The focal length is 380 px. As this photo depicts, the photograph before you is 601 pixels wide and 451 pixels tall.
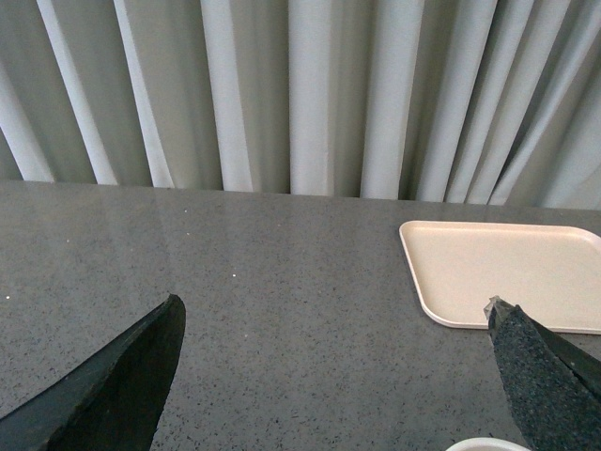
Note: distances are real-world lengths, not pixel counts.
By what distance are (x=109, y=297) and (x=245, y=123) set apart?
1.129 ft

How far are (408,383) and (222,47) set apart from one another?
51.6 centimetres

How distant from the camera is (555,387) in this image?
0.08m

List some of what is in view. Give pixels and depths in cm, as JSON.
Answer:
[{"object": "plate", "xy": [507, 272], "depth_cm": 50.2}]

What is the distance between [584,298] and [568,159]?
0.29m

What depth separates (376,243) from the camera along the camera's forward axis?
0.56m

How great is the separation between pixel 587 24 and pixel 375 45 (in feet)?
0.92

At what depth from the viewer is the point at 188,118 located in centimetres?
67.0

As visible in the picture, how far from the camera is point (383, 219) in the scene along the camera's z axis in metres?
0.62

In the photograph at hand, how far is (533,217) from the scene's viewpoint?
0.64 metres

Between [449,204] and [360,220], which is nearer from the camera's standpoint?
[360,220]

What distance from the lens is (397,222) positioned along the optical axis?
619mm

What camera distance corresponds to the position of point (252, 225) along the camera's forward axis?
60.1 centimetres

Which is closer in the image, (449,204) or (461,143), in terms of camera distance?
(461,143)

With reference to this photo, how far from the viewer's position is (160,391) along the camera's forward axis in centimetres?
8.7

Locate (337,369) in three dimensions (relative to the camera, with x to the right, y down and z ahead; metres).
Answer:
(0.037, 0.135, 0.365)

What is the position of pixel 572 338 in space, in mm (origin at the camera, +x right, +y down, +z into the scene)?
(294, 116, 401)

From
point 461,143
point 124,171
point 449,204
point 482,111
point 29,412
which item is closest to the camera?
point 29,412
